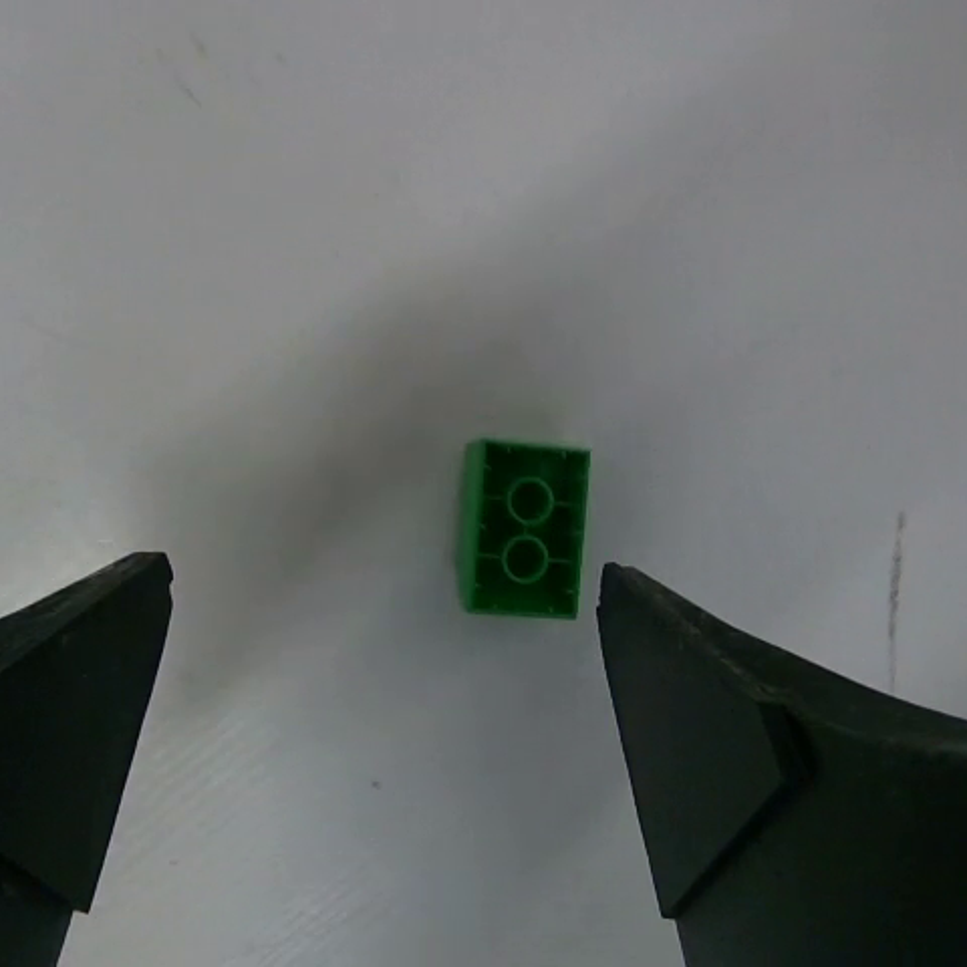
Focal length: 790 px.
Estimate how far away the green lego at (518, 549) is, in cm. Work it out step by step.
Physical size ≈ 4.6 cm
Opposite edges: (514, 614), (527, 444)
Apparent size = √((527 - 514)² + (614 - 444)²) = 170 px
Distance from the camera = focal length · physical size / apparent size = 790 · 4.6 / 170 = 21.4 cm
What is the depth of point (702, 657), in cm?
9.6
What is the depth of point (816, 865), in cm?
6.9
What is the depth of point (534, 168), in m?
0.24
